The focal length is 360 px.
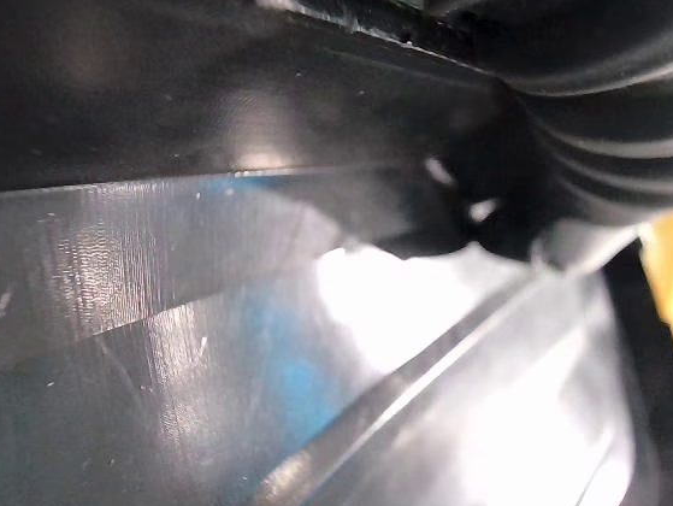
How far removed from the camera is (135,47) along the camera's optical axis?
0.062 metres

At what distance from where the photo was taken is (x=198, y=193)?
10.0 cm

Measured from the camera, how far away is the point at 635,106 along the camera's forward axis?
74mm

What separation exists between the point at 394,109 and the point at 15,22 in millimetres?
78

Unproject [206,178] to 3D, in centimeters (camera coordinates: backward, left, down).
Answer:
(-10.2, 3.6, -2.0)

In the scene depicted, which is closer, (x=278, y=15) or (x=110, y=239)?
(x=278, y=15)

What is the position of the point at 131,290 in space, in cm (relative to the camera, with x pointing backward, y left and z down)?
(-9.0, 5.0, 0.9)

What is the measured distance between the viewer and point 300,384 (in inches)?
4.27

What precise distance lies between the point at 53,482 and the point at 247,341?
0.164ft

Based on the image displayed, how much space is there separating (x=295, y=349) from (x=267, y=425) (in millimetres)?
22

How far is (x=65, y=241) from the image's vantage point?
0.083 metres

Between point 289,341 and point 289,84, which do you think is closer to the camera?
point 289,84

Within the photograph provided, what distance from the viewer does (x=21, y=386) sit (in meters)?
0.076

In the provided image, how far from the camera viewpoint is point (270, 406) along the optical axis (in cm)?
10.2

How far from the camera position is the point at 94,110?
0.229 ft

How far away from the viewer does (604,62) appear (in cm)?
6.0

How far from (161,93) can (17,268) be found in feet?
0.158

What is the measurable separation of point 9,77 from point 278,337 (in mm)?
80

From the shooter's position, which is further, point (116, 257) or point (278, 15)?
point (116, 257)

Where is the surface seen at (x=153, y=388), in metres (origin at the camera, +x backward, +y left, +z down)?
(-0.089, 0.045, 0.033)

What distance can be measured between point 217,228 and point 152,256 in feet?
0.059
